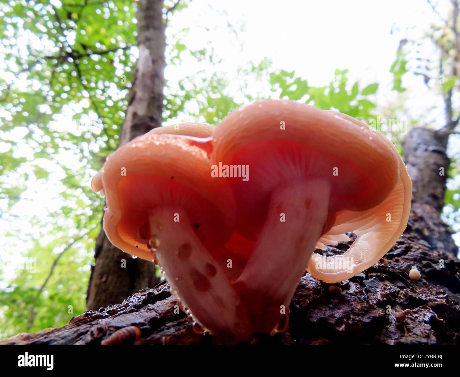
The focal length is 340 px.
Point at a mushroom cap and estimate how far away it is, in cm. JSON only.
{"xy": [303, 158], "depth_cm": 8.9}
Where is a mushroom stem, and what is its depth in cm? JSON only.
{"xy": [283, 250], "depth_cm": 8.7}
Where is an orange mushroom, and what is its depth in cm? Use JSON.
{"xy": [305, 196], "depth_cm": 9.1}
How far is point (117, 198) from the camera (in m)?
0.092
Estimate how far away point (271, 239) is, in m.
0.089
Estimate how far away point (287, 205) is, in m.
0.091
